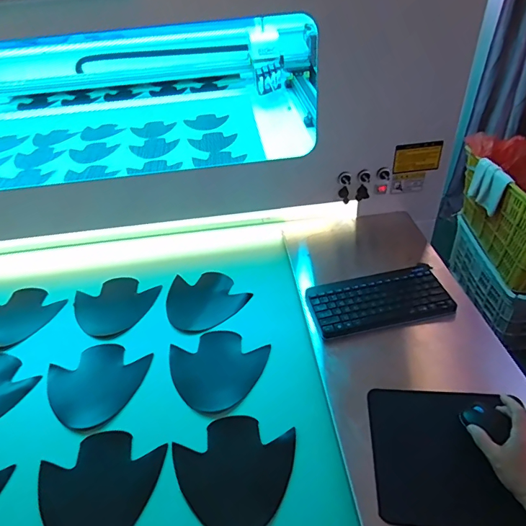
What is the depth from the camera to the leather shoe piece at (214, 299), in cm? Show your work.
Opposite edges: (167, 295), (252, 295)
True size across the line of sight ~ 19.7 cm
Size in the image = 252 - 167 = 85 px
Focal length ~ 420 px
Distance from the camera = focal length * true size / size in the image = 420 * 19.7 / 85 = 97.3 cm
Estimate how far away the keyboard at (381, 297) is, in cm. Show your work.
Opposite edges: (311, 315), (443, 288)
True size across the line of sight ~ 28.0 cm
Size in the image = sqrt((443 - 311)**2 + (315 - 288)**2) = 135 px
Distance from the camera = focal length * true size / size in the image = 420 * 28.0 / 135 = 87.1 cm
